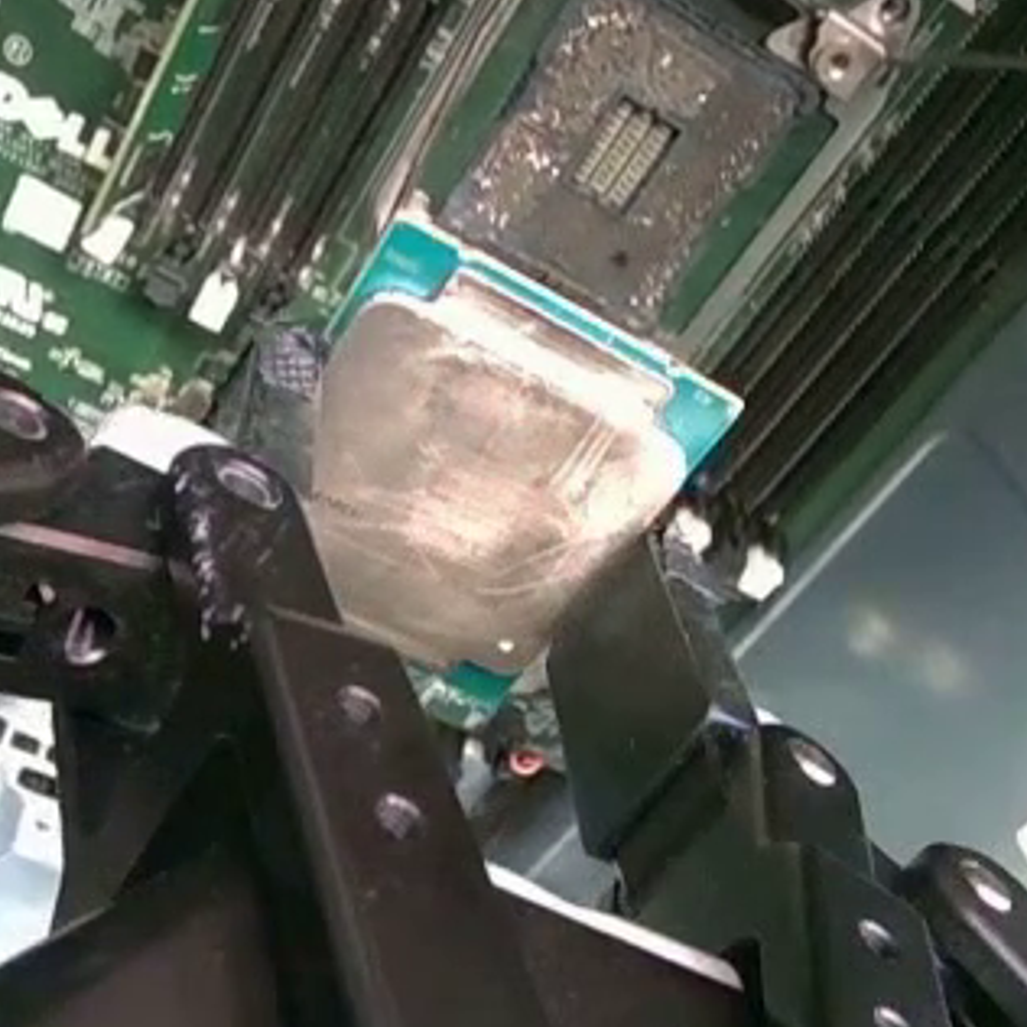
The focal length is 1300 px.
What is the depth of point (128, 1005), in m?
0.07
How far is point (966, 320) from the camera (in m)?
0.27
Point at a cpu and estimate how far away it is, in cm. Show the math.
Pixel: (495, 469)
Opposite edges: (319, 379), (606, 557)
Size in the image = sqrt((606 - 319)^2 + (557 - 379)^2) = 338 px
True size: about 3.9 cm
Depth = focal length * true size / size in the image = 1300 * 3.9 / 338 = 15.0 cm
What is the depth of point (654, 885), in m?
0.12
